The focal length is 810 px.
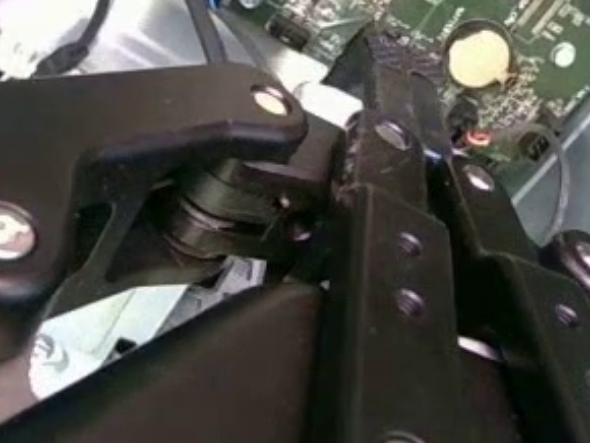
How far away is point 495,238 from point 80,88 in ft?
0.194

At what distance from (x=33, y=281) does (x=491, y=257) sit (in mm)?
59

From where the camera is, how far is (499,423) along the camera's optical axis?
0.278 ft

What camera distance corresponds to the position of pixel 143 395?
0.223 ft

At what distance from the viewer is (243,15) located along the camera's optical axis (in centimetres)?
24.9

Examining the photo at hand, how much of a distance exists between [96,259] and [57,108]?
1.9 cm

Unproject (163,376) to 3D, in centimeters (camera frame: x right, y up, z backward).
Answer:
(-1.1, -1.3, -7.1)

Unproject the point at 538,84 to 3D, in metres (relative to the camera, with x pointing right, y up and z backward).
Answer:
(0.079, 0.045, -0.256)

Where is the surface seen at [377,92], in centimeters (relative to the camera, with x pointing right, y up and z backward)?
(1.4, 2.3, -13.9)

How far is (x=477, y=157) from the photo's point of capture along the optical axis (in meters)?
0.280

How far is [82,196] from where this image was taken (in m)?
0.086

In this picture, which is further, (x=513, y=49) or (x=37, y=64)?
(x=37, y=64)

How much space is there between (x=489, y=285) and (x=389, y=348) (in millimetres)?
31

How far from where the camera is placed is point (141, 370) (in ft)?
0.233

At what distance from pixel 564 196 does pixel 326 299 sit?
6.81 inches

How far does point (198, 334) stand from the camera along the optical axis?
0.077 meters

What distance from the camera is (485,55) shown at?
0.245m

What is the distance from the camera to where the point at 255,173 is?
10.8 centimetres

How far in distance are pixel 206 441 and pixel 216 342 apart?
0.45 inches
